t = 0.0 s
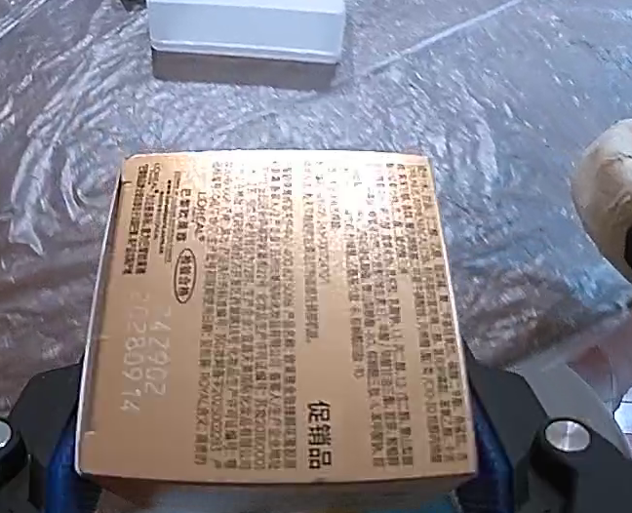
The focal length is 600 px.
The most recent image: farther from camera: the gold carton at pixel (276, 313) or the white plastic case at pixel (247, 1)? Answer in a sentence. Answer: That would be the white plastic case.
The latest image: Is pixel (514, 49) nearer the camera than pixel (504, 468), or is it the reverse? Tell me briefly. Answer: Closer: pixel (504, 468)
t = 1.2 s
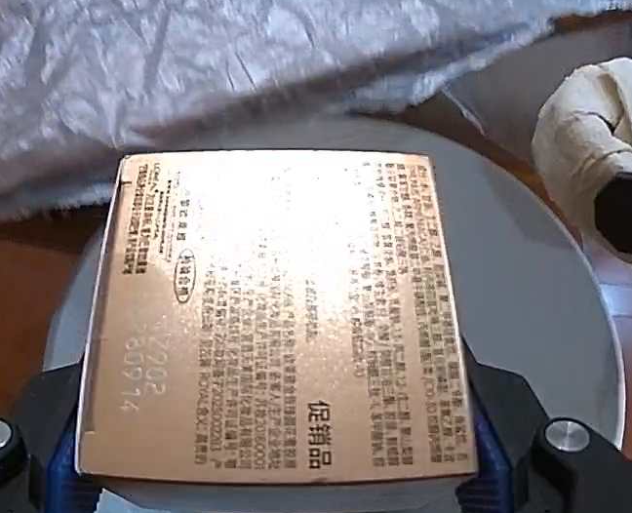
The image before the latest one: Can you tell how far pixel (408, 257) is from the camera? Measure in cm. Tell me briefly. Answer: Estimated at 9.2 centimeters.
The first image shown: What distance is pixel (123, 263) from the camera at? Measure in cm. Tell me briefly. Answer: Roughly 8.8 centimeters from the viewpoint.
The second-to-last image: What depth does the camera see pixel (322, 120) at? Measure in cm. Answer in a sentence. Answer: Pixel (322, 120) sits about 21.4 centimeters away.
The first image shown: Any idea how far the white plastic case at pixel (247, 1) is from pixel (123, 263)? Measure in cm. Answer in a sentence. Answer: I get 16.0 centimeters.
